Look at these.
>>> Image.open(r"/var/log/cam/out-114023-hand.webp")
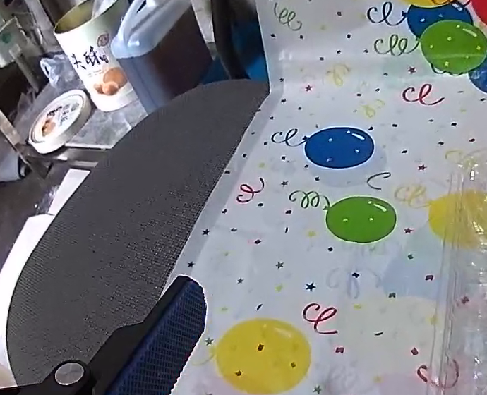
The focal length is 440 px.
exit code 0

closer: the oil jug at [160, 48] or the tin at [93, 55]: the oil jug
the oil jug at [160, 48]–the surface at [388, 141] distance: 65.6 cm
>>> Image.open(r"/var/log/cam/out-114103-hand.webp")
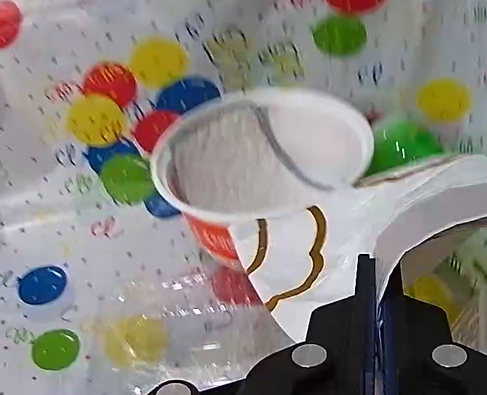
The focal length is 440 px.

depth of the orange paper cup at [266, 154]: 34.8 cm
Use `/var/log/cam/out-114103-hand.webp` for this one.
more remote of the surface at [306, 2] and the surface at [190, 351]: the surface at [306, 2]
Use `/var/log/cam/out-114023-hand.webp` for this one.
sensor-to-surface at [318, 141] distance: 31.8 cm
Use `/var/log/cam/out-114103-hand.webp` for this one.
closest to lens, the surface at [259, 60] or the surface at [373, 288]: the surface at [373, 288]
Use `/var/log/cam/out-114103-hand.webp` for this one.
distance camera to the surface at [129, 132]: 35.2 cm
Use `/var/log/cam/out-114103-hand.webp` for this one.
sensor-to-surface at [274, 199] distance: 34.0 cm
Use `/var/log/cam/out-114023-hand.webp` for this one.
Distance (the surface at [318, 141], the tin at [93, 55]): 88.2 cm
